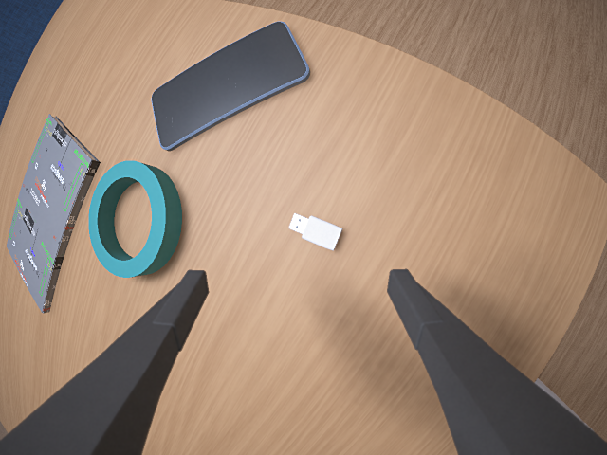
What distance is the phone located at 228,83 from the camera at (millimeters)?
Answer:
238 millimetres
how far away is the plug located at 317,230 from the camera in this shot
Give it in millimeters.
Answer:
218 millimetres
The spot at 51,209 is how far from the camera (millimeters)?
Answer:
285 millimetres
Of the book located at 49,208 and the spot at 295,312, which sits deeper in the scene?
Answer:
the book located at 49,208
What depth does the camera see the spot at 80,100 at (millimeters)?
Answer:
298 millimetres
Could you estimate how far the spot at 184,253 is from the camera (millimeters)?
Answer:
252 millimetres
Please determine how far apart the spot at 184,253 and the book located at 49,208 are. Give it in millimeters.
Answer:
221 millimetres
